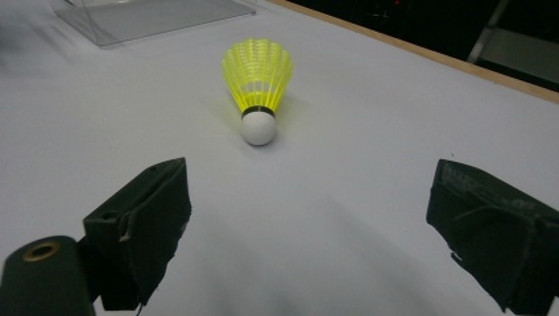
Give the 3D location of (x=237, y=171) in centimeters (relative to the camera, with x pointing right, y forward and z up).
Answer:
(-2.9, 20.7, -1.0)

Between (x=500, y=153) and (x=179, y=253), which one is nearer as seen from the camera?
(x=179, y=253)

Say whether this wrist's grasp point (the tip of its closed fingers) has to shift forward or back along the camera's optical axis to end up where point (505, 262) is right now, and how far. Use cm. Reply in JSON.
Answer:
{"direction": "back", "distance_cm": 4.7}

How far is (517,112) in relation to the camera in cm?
29.1

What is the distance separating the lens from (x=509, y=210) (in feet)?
0.209

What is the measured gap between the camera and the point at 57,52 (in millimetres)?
324

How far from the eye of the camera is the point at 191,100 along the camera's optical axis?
10.58 inches

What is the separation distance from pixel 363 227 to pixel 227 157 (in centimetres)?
10.8

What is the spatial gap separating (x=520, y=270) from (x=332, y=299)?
0.099m

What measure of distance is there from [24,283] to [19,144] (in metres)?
0.222

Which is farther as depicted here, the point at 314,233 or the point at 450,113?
the point at 450,113

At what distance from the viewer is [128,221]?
6.1 centimetres

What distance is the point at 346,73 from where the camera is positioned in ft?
1.086

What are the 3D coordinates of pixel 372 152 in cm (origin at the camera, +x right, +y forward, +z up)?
(7.6, 23.2, 0.5)

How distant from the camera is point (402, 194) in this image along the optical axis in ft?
0.660

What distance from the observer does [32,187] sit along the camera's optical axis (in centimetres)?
18.4

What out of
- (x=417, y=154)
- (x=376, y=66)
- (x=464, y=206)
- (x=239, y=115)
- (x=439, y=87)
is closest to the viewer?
(x=464, y=206)

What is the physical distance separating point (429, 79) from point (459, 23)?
1215 millimetres

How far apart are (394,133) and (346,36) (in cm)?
22.5

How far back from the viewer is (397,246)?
0.559ft

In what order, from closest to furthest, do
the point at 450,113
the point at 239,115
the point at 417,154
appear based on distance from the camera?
the point at 417,154 → the point at 239,115 → the point at 450,113

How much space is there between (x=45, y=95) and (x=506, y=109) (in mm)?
451

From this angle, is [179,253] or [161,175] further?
[179,253]

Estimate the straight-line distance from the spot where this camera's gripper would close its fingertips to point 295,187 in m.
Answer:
0.089

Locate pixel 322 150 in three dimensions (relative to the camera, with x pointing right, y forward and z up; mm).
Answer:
(35, 229, 6)

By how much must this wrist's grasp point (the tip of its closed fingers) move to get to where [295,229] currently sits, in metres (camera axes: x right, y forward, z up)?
(0.002, 0.063, -0.037)

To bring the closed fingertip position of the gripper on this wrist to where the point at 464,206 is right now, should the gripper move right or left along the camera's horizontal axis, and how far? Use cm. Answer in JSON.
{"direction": "right", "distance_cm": 4.1}
